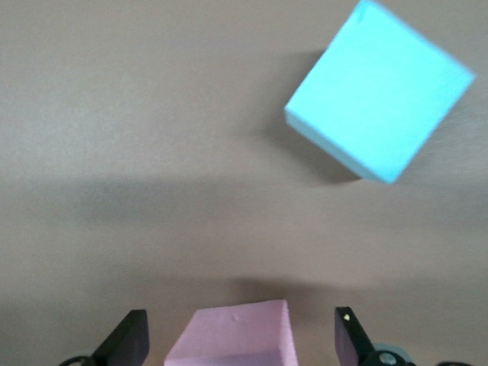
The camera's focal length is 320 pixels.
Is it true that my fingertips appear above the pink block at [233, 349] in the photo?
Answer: yes
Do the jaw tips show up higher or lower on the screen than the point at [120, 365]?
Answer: higher
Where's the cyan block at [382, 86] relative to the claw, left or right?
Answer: right
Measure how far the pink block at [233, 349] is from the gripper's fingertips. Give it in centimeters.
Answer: 1.8 centimeters
